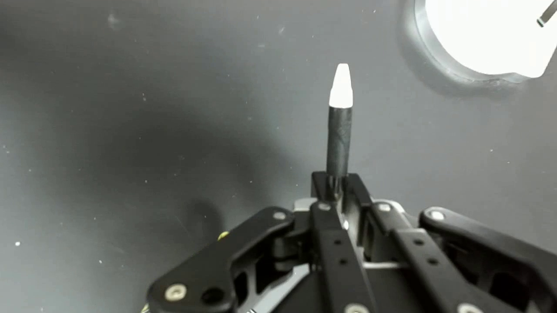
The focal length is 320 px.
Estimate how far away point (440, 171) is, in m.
0.33
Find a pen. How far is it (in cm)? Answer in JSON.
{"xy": [340, 139], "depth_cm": 16.1}
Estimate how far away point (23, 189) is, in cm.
24.4
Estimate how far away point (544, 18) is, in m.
0.36
